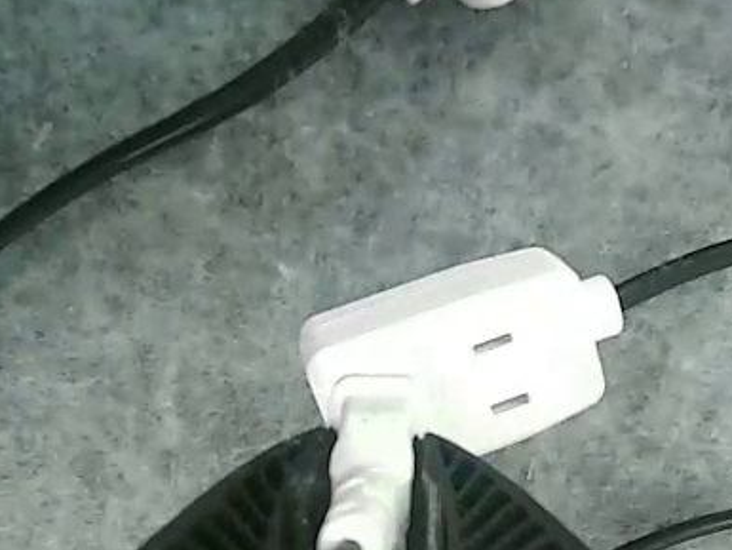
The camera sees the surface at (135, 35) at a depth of 14.4 cm.
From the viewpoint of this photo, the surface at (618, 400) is 17.0 cm away.
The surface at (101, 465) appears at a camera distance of 16.5 cm.
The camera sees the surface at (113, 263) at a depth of 15.5 cm.
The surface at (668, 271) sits 16.2 cm from the camera.
